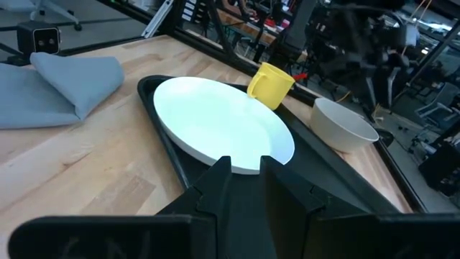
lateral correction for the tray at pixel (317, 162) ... right
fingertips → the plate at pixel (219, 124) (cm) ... 31.8
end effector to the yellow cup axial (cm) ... 40.9
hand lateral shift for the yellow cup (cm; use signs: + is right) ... 8.1
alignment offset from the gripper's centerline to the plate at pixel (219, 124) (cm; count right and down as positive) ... [-2.8, 9.0]
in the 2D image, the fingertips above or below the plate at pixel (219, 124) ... below
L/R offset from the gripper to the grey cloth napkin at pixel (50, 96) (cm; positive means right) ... -23.9
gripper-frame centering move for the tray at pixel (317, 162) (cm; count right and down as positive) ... [16.5, 17.4]
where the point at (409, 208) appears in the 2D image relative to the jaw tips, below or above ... below
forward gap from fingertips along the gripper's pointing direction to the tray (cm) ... 31.6
